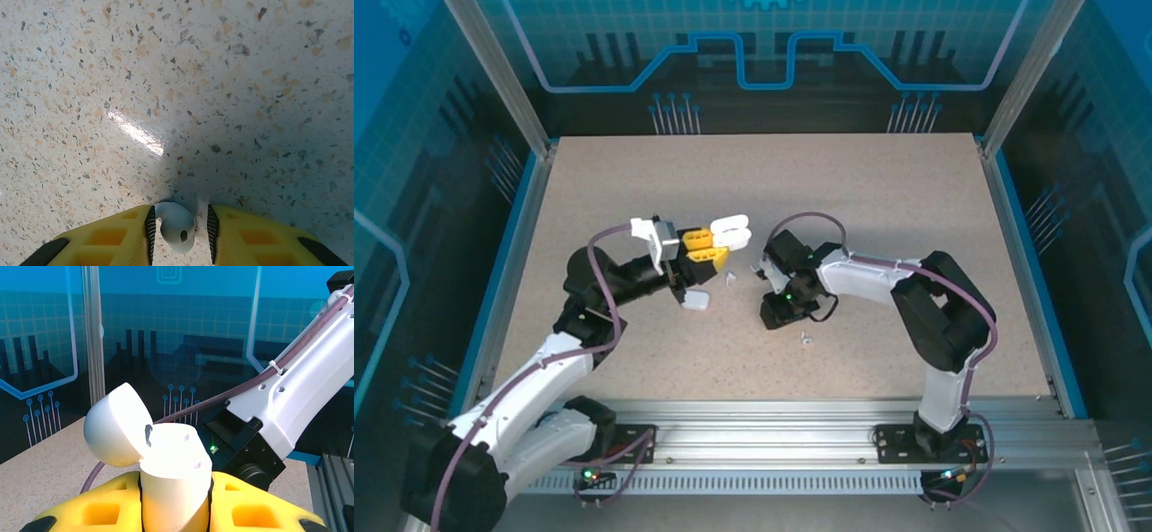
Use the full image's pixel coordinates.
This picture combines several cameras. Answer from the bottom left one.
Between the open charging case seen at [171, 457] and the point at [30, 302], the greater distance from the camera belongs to the point at [30, 302].
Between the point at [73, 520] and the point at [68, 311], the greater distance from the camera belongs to the point at [68, 311].
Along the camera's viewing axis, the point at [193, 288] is 72.8 cm out.
